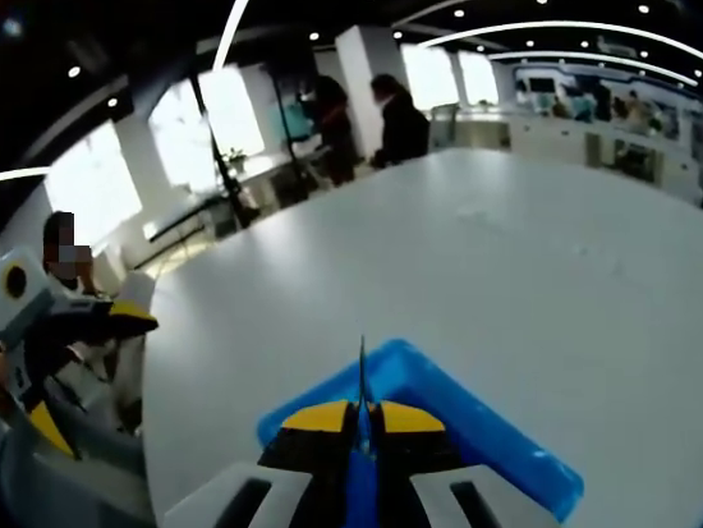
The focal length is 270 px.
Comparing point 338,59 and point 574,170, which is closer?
point 574,170

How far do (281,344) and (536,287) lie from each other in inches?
11.95

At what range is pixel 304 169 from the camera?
221.4cm

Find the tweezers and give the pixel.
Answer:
(362, 382)

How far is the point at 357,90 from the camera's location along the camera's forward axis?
3362mm

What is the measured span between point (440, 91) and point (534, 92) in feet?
6.04

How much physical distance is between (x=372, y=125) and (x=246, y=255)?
11.834ft

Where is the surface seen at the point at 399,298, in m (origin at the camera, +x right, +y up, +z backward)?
(0.056, -0.041, -0.312)

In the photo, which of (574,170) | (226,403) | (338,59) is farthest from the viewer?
(338,59)

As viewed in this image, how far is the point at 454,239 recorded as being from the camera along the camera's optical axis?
0.40 metres

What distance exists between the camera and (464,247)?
1.212 feet

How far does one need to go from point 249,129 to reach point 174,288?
370.5 centimetres

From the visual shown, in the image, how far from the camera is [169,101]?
2610 millimetres

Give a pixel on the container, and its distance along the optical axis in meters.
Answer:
[487,434], 0.117 meters

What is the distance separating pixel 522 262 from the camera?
0.999ft

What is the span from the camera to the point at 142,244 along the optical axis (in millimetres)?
3104

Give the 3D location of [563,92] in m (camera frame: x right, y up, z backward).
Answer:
(3.861, 3.226, -3.079)

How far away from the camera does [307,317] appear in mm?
324

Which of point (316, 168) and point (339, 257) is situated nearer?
point (339, 257)
